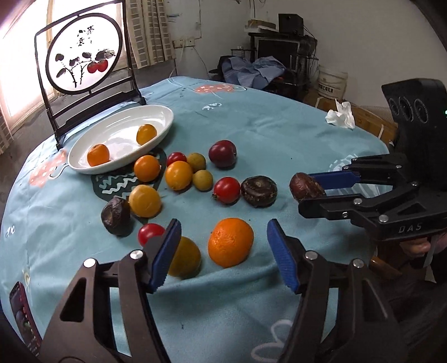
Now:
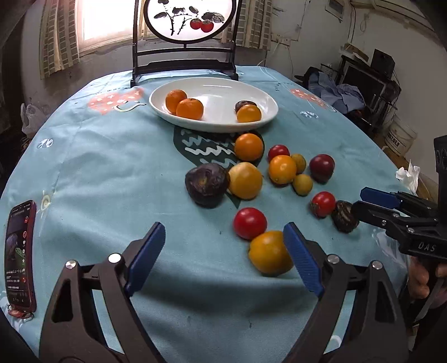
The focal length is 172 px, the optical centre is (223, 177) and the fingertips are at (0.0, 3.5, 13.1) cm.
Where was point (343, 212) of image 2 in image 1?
[251, 189]
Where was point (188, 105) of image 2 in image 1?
[93, 153]
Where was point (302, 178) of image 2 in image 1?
[197, 175]
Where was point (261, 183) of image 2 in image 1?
[158, 197]
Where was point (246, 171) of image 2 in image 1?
[139, 193]
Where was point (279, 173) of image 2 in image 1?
[173, 180]
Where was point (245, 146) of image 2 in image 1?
[140, 169]
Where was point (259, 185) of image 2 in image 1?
[157, 200]
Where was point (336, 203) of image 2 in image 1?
[242, 183]
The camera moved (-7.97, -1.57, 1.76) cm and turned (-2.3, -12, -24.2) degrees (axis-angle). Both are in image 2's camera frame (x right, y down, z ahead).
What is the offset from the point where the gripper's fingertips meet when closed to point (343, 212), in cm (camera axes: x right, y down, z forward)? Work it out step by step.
Match in image 1: (251, 189)
Lens distortion: too large to triangulate
Depth: about 16.4 cm
Right of the camera: about 14.2 cm
Down from the camera: about 4.2 cm
From the fingertips = (right, down, depth) - fingertips = (14.2, 4.2, 16.4) - (0.0, 3.5, 13.1) = (14.2, 0.7, 3.3) cm
Would the fingertips close on that exact spot? no
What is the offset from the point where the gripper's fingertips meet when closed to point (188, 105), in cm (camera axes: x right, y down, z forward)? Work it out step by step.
Match in image 1: (93, 153)
Lens distortion: too large to triangulate
Depth: about 25.2 cm
Right of the camera: about -5.6 cm
Down from the camera: about -11.4 cm
From the fingertips = (right, down, depth) - fingertips = (-5.6, -11.4, 25.2) - (0.0, 3.5, 13.1) = (-5.6, -14.9, 12.1) cm
Would the fingertips close on that exact spot? no
